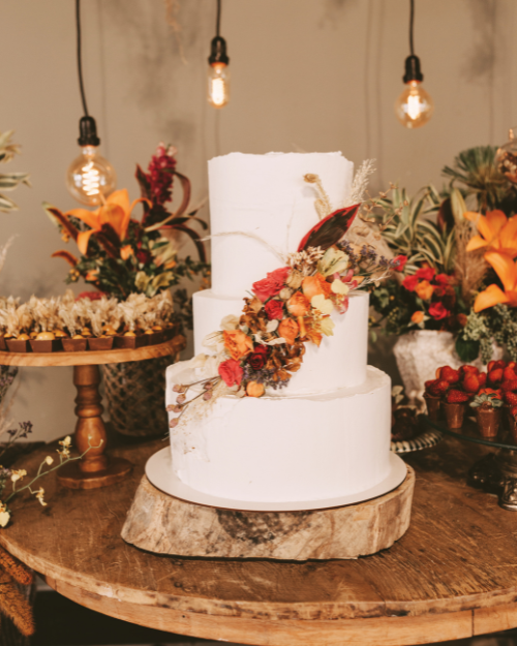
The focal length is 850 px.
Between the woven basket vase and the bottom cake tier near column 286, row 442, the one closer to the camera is the bottom cake tier.
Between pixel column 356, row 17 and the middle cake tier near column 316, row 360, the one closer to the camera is the middle cake tier near column 316, row 360.
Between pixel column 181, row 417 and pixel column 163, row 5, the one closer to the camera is pixel column 181, row 417.
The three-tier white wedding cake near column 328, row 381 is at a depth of 0.99 m.
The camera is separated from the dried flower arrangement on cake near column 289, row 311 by 0.95 m.
